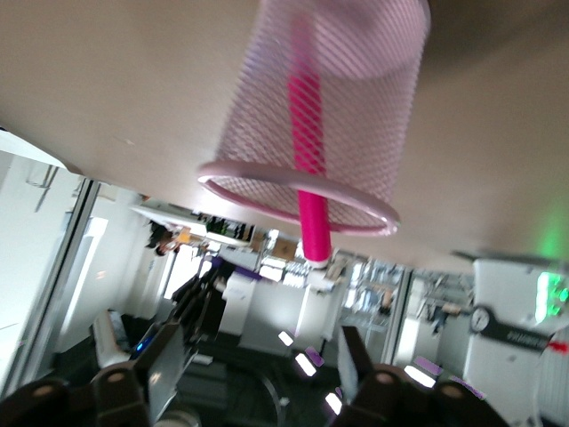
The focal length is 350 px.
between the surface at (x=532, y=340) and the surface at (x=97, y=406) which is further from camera The surface at (x=532, y=340).
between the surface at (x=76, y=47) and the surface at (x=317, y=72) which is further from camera The surface at (x=76, y=47).
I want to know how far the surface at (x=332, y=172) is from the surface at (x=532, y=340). 25.1 in.
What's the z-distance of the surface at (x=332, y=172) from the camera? 4.7 in.
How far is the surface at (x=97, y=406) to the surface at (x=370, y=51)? 5.7 in.
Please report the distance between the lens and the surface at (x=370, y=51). 4.8 in.
